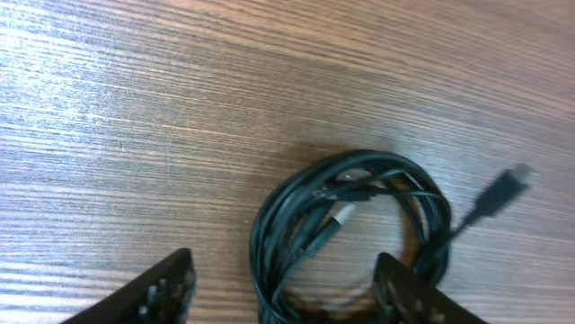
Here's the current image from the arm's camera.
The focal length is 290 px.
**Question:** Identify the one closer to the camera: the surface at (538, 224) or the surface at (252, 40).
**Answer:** That's the surface at (252, 40).

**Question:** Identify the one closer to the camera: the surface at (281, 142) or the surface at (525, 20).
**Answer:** That's the surface at (281, 142).

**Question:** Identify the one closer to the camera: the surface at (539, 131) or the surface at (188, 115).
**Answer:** That's the surface at (188, 115).

